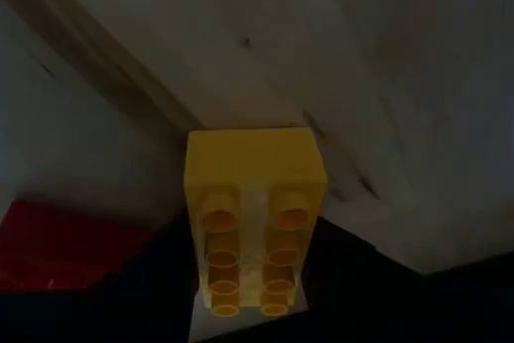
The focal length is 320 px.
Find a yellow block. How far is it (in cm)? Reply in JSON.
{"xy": [255, 178], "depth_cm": 7.2}
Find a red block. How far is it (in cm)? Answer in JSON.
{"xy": [57, 248], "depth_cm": 9.7}
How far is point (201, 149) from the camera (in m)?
0.08
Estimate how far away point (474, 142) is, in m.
0.09
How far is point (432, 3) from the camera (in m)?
0.07
